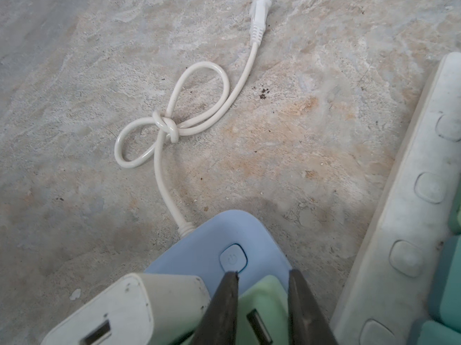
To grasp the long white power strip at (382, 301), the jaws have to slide right.
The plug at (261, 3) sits 25.4cm from the gripper's fingertips.
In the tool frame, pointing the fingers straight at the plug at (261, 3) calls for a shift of 0.1cm left and 10.2cm up.
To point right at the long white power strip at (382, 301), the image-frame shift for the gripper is down.
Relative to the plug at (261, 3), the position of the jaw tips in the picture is lower.
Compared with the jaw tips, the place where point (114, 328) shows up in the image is lower.
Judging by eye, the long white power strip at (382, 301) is 12.3cm from the camera.
